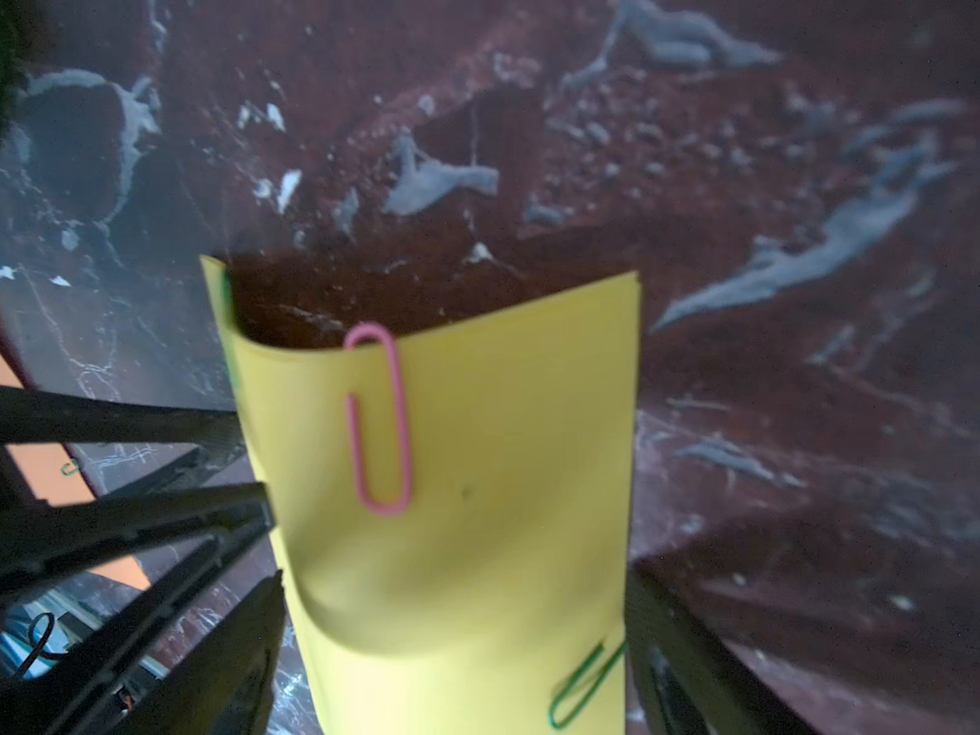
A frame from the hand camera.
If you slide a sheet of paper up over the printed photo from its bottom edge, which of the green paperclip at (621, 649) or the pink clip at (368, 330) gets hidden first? the green paperclip
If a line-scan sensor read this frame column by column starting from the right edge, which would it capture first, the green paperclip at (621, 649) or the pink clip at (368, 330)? the green paperclip
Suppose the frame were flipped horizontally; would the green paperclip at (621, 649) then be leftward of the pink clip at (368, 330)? yes
